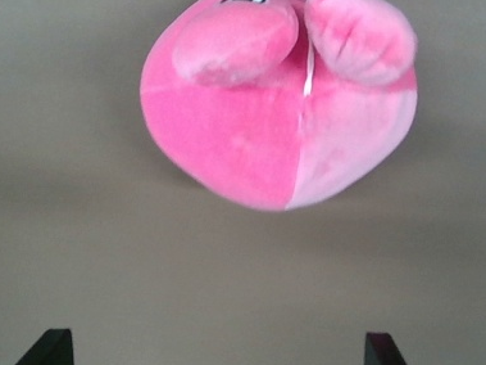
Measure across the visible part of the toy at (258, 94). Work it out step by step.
Actual span ≈ 17.2 cm
Edges: (140, 94), (416, 94)
Span in pixels = 416 - 140 = 276 px
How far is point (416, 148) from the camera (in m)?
0.419
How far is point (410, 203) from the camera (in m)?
0.432
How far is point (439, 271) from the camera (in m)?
0.451
